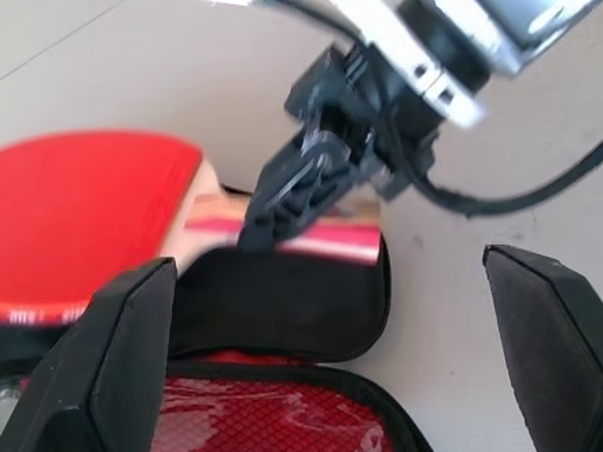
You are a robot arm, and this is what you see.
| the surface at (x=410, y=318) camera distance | 11.5 inches |
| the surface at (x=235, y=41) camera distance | 20.5 inches |
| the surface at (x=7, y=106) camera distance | 17.6 inches |
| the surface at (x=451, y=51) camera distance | 9.0 inches |
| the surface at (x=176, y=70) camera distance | 19.0 inches |
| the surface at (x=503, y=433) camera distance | 9.6 inches |
